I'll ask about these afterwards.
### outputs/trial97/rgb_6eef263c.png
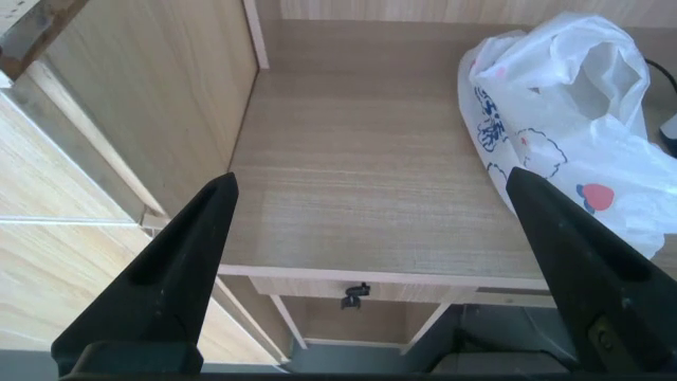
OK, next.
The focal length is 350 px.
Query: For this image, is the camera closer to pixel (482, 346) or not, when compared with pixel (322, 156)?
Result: No.
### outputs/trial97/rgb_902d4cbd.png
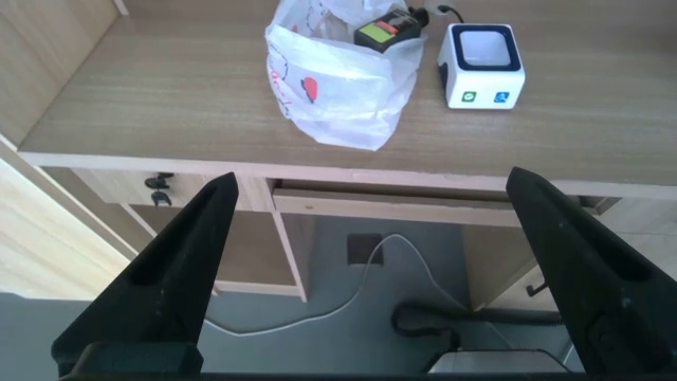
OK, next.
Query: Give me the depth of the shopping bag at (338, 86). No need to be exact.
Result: 0.37 m.
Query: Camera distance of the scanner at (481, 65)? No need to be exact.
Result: 0.45 m.
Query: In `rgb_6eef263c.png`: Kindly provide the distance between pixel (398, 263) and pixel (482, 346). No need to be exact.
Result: 0.76 m.
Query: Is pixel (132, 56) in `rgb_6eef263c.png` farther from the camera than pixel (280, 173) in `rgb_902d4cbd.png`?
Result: No.
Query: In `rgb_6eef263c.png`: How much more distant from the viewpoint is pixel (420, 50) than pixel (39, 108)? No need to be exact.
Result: 0.38 m.
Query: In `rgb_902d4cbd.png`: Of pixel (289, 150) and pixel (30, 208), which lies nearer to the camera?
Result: Pixel (289, 150).
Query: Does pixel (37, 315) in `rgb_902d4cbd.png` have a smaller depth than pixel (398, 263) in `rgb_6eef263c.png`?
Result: No.
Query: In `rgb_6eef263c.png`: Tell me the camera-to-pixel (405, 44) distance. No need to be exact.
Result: 0.57 m.
